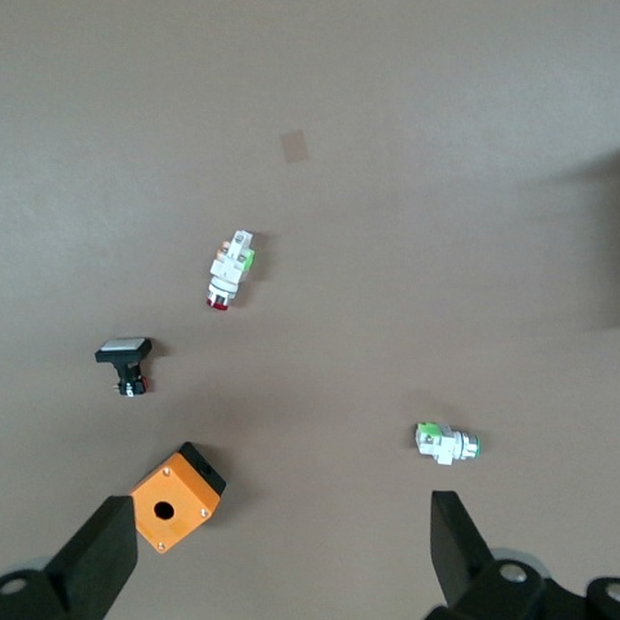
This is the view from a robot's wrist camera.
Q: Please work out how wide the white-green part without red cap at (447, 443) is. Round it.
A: About 4 cm
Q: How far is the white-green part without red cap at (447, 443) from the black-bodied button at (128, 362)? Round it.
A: About 34 cm
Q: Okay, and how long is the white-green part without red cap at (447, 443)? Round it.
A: About 7 cm
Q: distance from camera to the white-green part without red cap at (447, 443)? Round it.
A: About 51 cm
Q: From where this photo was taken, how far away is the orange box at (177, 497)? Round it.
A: About 52 cm
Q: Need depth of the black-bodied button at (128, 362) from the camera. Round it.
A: About 52 cm
